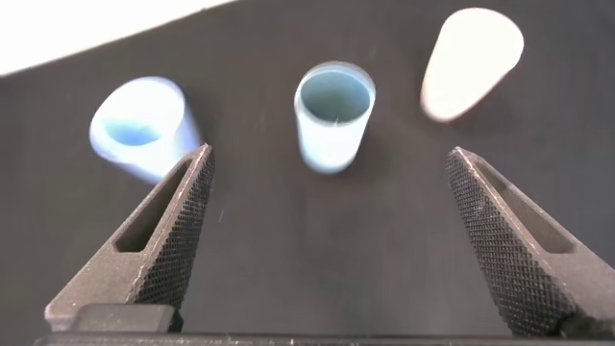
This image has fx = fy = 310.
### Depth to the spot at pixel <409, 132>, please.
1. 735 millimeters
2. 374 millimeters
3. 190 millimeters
2

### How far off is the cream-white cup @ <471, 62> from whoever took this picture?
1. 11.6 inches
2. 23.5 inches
1

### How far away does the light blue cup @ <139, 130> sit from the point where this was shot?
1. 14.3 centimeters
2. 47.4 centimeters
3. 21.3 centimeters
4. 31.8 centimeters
4

